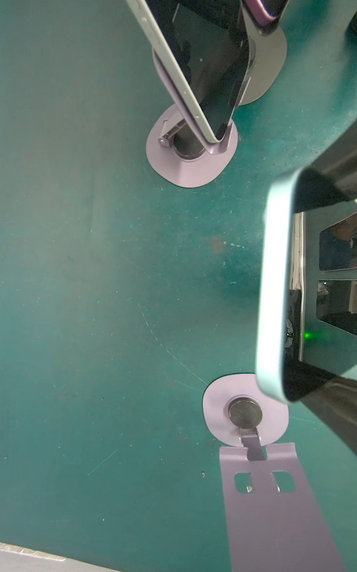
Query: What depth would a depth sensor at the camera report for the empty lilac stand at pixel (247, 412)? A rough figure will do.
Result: 0.22 meters
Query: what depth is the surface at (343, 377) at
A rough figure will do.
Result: 0.08 meters
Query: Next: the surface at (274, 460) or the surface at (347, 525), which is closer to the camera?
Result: The surface at (274, 460)
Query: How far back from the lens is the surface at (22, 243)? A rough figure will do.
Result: 0.25 meters
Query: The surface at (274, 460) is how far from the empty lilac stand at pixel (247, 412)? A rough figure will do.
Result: 0.05 meters
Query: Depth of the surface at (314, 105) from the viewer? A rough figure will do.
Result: 0.21 meters
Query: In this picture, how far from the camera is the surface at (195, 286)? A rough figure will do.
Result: 0.23 meters
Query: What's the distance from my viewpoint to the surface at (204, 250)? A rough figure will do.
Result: 0.23 meters
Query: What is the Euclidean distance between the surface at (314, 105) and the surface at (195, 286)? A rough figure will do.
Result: 0.20 meters
